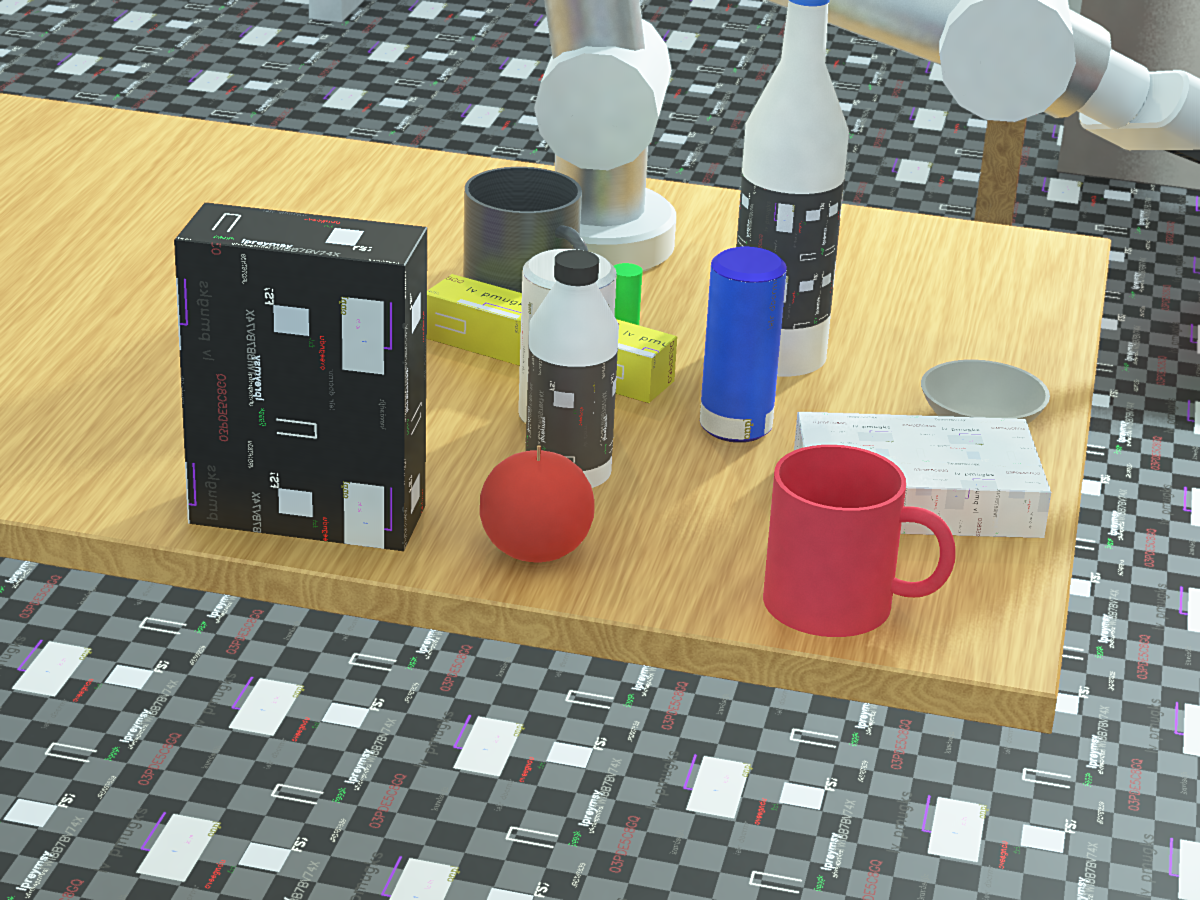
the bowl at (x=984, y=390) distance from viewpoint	5.8 ft
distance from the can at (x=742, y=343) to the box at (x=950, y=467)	0.6 ft
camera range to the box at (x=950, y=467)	5.3 ft
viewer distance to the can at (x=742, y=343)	5.5 ft
